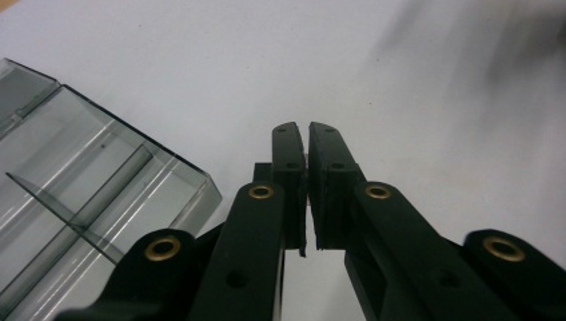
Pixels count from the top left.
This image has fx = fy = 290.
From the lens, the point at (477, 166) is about 19.5 centimetres away.
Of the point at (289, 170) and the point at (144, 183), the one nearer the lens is the point at (289, 170).
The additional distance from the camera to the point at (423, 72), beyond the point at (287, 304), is 7.0 centimetres.
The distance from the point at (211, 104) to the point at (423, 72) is 17.2 centimetres.
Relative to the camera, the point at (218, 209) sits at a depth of 19.0 centimetres.
